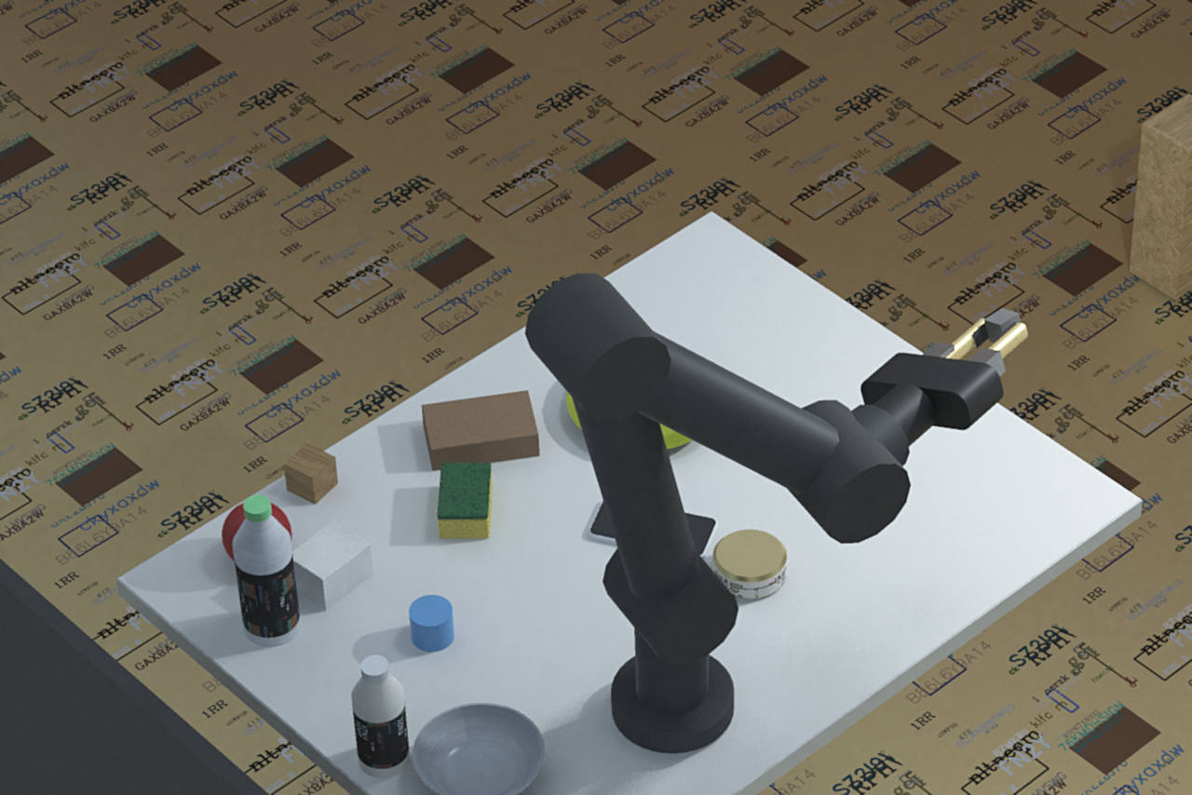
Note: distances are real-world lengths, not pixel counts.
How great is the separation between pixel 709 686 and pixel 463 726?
0.274m

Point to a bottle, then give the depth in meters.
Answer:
[265, 576], 4.218 meters

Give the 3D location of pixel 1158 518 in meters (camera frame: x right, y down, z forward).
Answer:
(0.817, 0.177, 5.528)

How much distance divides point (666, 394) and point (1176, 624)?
1786 millimetres

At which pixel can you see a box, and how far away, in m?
(480, 429), 4.494 m

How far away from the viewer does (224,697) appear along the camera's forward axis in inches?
209.53

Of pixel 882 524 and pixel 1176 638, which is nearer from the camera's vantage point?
pixel 882 524

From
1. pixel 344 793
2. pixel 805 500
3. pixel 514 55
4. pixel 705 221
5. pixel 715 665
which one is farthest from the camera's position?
pixel 514 55

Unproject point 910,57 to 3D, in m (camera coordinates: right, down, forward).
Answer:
(0.524, -0.568, 6.344)

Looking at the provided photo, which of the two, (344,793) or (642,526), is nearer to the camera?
(642,526)

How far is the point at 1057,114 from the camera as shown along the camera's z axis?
6222 millimetres

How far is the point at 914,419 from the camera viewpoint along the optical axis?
3959mm

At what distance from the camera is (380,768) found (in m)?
4.134

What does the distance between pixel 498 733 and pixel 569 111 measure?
2256 mm

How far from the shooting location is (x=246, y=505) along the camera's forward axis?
4.186 m

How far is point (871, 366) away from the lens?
15.124 feet

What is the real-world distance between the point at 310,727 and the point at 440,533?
32.0cm

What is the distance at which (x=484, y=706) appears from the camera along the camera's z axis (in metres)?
4.171

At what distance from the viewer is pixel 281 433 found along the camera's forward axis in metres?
5.715
